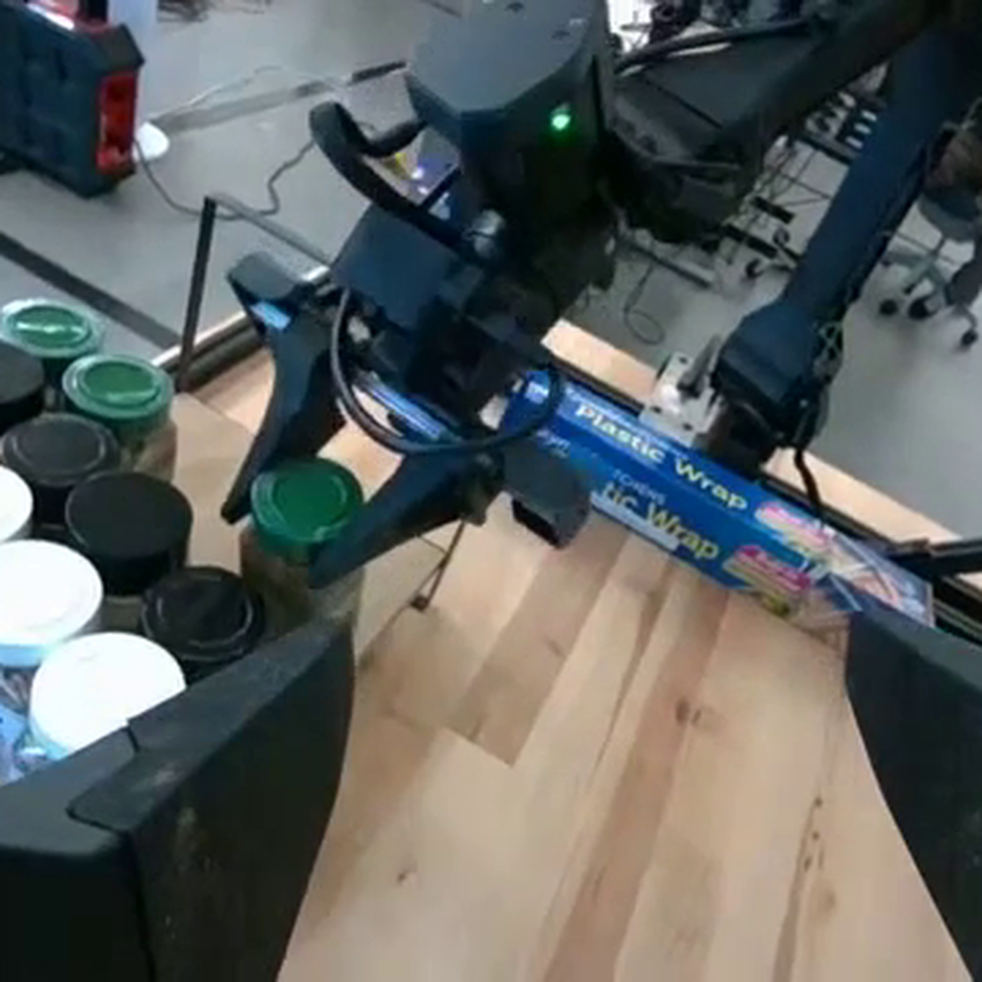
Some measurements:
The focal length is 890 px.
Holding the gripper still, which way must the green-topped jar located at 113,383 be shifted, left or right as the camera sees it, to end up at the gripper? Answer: right
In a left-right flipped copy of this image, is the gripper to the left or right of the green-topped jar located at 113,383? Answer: left
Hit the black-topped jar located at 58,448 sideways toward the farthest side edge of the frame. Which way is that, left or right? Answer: right
